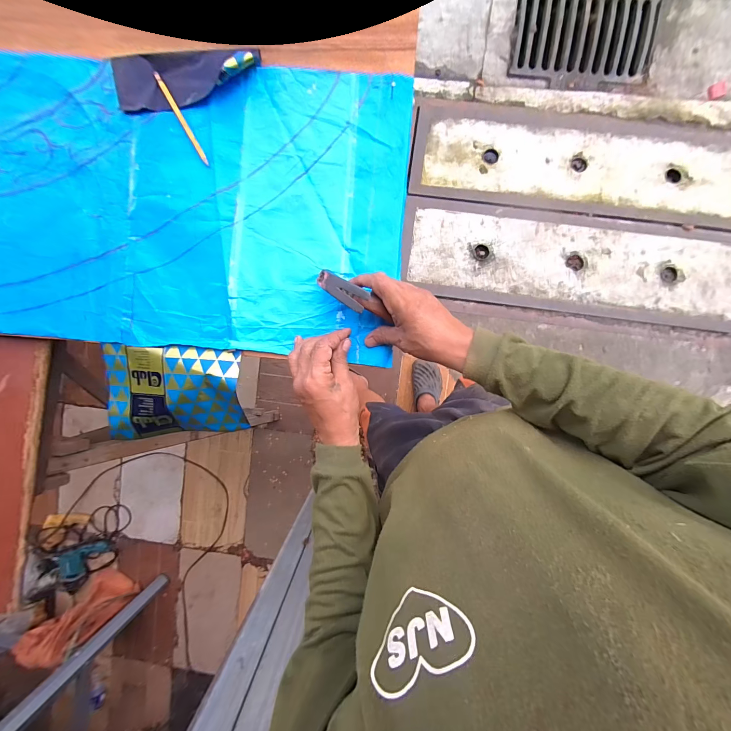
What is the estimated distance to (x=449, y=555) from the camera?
253 millimetres

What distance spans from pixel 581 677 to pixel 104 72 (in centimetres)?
78.6

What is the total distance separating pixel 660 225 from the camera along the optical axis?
130.3 centimetres

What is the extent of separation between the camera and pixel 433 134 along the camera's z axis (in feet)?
4.462

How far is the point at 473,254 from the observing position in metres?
1.323

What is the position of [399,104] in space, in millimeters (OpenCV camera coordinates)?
(47, -363, 428)

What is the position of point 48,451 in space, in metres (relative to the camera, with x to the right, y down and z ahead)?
(-0.590, 0.161, 0.573)

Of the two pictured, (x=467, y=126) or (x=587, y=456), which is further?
(x=467, y=126)

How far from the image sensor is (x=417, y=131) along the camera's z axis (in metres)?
1.361

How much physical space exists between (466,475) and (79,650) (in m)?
1.668

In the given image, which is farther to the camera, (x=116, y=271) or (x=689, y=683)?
(x=116, y=271)

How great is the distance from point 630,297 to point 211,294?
1585 millimetres

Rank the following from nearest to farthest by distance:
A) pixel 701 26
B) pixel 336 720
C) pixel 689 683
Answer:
1. pixel 689 683
2. pixel 336 720
3. pixel 701 26

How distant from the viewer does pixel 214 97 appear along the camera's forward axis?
1.422 feet

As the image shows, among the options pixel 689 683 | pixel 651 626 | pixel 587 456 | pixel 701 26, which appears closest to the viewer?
pixel 689 683

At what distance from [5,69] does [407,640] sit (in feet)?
2.768

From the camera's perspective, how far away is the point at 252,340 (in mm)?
446

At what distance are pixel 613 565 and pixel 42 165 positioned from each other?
0.780m

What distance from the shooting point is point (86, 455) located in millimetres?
628

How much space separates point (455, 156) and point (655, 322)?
110.1 cm

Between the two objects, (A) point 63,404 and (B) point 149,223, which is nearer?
(B) point 149,223

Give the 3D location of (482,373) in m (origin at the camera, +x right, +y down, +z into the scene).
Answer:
(0.131, 0.008, 0.345)

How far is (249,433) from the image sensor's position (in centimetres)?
136.9
